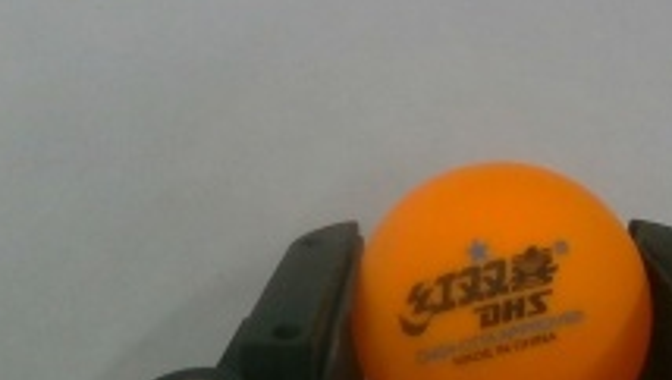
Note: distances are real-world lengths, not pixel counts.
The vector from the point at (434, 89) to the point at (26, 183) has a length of 0.079m.
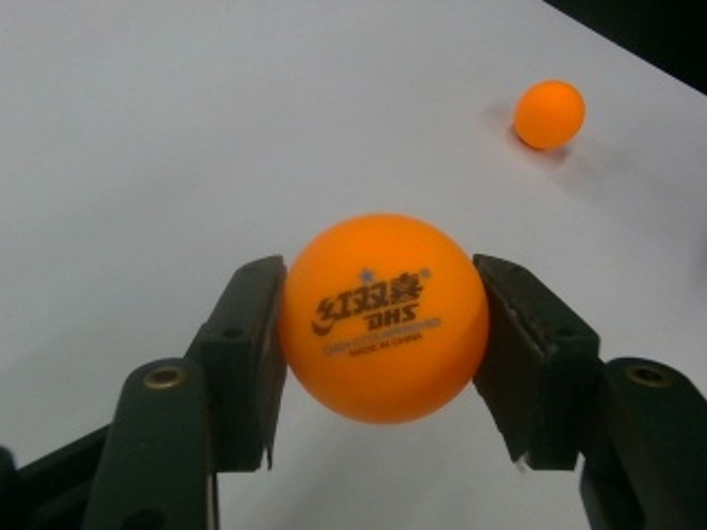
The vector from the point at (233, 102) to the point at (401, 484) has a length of 0.209m.
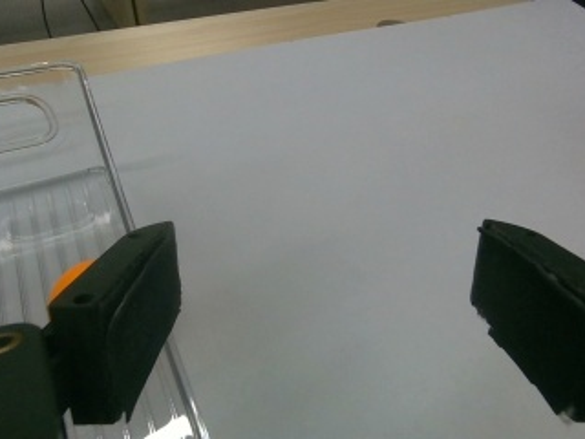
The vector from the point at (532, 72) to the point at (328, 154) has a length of 0.257m.
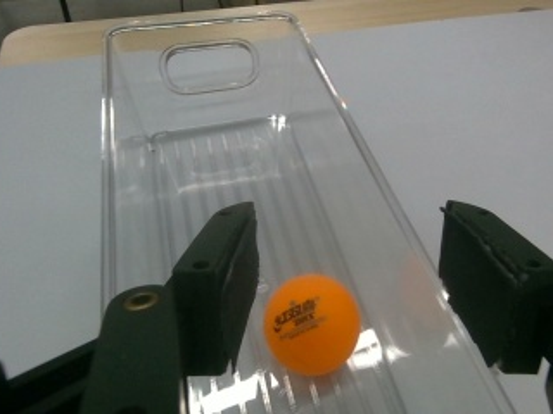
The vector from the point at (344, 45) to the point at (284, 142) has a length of 0.131m.
